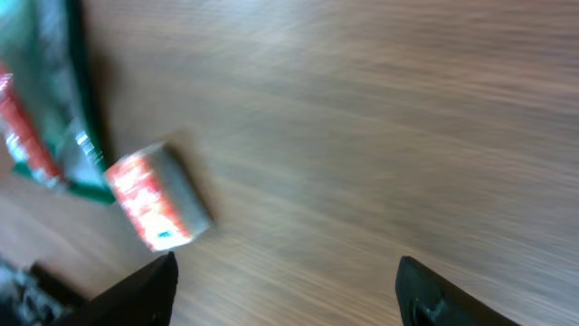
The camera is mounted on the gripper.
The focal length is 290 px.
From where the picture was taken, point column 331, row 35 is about 139 millimetres away.
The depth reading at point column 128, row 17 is 193 millimetres.
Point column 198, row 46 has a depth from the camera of 175 millimetres.
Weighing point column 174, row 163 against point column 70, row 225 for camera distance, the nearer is point column 174, row 163.
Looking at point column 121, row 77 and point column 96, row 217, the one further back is point column 96, row 217.
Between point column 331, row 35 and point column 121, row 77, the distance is 163 millimetres.
